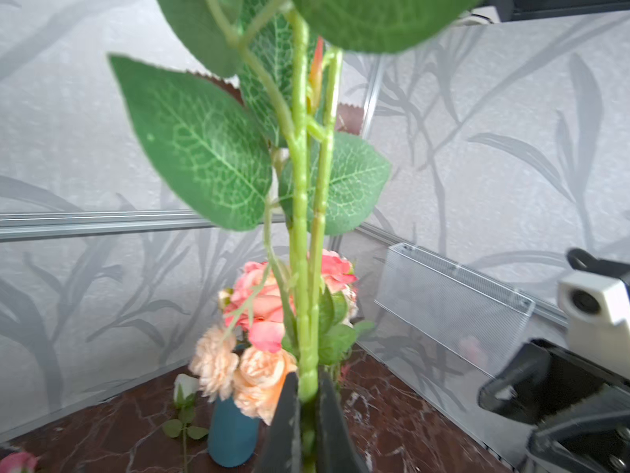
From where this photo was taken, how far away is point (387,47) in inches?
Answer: 1.7 in.
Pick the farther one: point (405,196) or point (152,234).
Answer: Point (405,196) is the more distant one.
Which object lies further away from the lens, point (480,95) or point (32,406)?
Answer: Point (480,95), by depth.
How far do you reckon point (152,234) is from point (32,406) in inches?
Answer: They're about 15.2 in apart.
